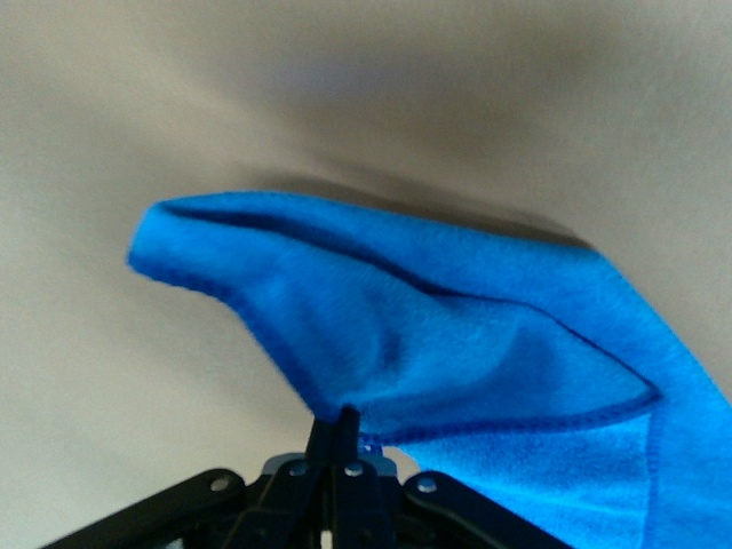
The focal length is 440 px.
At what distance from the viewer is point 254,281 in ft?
0.492

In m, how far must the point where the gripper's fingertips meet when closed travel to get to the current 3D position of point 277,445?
0.074

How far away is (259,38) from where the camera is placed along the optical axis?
0.408 ft

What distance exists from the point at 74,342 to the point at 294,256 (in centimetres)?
14.5

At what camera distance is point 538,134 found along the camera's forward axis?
12.2 cm

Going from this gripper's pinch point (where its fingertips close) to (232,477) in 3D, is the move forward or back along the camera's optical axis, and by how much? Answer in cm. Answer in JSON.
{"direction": "back", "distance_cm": 5.1}

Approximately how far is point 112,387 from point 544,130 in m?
0.232

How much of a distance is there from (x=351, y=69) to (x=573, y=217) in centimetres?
7.8

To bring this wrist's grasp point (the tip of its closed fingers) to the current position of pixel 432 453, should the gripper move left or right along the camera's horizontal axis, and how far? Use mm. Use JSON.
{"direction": "right", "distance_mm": 36}

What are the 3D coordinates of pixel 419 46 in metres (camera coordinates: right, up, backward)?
(0.013, 0.061, -0.117)

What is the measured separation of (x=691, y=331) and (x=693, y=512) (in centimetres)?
8.5

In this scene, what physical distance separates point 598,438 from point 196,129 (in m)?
0.180

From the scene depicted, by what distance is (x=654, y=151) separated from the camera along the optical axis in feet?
0.389

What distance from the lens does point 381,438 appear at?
6.69 inches

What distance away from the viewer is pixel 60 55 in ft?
0.457

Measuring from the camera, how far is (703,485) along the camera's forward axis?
166 mm

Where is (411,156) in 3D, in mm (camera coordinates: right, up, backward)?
(13, 36, -133)

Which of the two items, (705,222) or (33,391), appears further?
(33,391)

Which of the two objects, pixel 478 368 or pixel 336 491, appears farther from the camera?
pixel 478 368

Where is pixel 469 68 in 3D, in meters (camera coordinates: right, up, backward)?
(0.027, 0.056, -0.117)

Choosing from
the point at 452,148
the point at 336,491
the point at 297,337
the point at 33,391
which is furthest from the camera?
the point at 33,391

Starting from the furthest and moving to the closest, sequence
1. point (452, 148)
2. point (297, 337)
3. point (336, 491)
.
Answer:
point (297, 337) → point (452, 148) → point (336, 491)

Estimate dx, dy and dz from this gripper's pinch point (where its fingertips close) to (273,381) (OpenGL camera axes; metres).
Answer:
(-0.032, 0.013, -0.035)

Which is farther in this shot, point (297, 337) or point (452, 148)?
point (297, 337)

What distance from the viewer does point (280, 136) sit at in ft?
0.454

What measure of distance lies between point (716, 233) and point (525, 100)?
68 millimetres

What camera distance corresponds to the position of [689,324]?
5.61 inches
